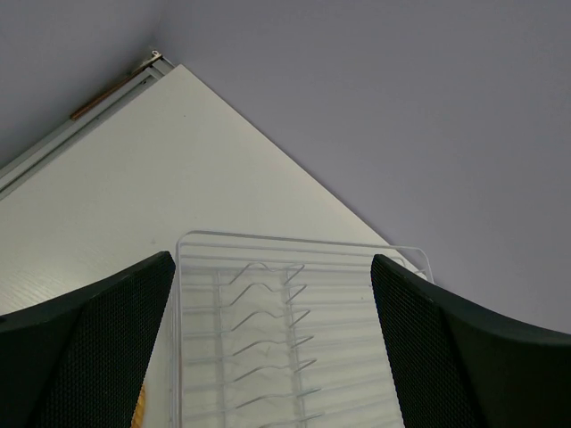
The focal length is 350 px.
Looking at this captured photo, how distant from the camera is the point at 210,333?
0.449m

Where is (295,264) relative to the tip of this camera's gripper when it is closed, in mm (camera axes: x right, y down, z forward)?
(25, 59, 412)

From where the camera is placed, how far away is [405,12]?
0.415 m

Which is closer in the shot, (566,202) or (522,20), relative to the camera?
(522,20)

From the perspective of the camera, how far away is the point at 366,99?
512 millimetres

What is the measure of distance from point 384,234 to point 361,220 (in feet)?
0.194

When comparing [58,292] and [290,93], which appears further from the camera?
[290,93]

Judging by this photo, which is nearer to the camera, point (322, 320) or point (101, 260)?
point (101, 260)

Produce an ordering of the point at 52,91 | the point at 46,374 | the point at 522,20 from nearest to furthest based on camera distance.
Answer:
the point at 46,374 < the point at 522,20 < the point at 52,91

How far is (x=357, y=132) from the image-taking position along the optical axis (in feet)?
1.826

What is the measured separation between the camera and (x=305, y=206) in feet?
2.030

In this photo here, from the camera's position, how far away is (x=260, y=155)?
61.0 cm

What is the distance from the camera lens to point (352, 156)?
594mm

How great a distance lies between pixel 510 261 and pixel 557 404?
0.679 metres

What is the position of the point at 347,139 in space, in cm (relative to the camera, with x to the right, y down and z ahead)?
(10.4, -12.6, 57.3)

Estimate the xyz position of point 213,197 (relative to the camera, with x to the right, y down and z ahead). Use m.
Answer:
(-0.107, -0.028, 0.530)

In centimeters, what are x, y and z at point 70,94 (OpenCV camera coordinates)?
(-28.7, -16.3, 46.3)

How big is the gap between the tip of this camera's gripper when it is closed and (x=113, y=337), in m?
0.068

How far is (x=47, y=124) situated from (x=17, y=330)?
19.25 inches

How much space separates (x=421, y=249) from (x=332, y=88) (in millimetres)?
362

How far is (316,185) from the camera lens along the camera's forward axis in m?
0.651

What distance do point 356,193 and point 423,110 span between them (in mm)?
203

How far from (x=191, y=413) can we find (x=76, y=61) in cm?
44.8

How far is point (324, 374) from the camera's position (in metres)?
0.514

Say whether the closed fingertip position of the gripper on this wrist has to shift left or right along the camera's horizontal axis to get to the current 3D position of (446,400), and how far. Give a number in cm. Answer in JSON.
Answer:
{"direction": "right", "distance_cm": 4.3}

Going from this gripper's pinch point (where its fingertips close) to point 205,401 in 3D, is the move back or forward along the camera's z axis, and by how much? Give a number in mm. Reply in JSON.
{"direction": "forward", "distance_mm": 268}

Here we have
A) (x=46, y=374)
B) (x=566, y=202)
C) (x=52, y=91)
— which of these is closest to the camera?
(x=46, y=374)
